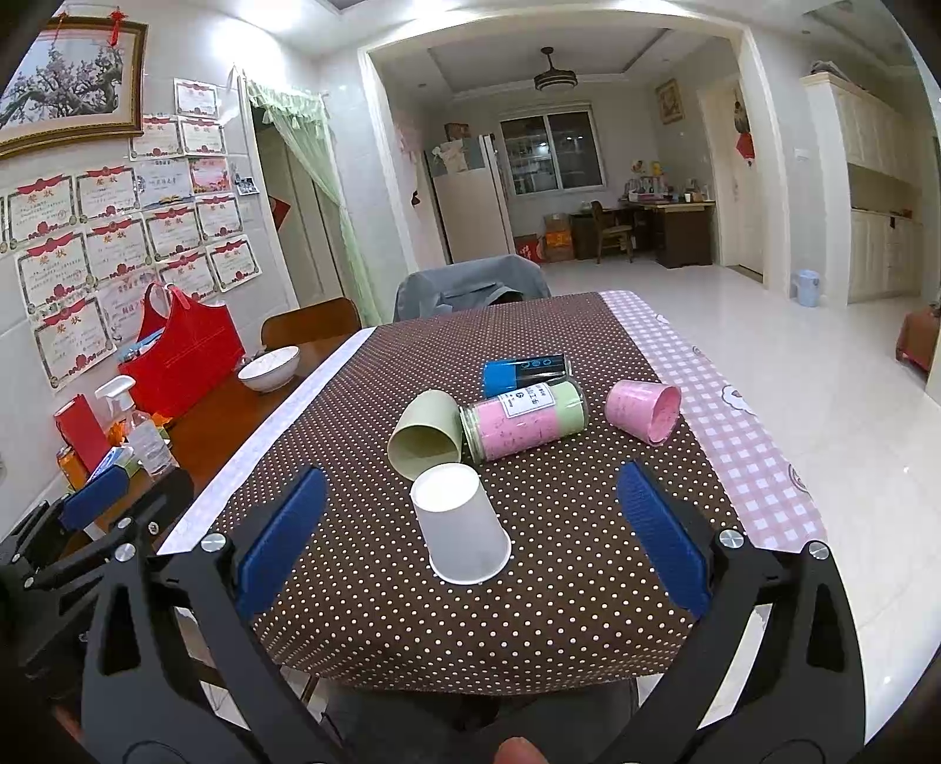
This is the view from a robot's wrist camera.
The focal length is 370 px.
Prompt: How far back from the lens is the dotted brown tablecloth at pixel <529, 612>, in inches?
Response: ~8.7 in

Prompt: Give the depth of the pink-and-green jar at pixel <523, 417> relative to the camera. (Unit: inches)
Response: ~14.7 in

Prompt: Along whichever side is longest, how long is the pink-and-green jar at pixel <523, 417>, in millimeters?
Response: ~131 mm

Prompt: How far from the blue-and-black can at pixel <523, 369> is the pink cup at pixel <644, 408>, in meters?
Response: ~0.165 m

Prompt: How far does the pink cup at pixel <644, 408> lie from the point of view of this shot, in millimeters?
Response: ~342 mm

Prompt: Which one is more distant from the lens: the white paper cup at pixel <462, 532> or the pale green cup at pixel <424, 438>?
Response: The pale green cup

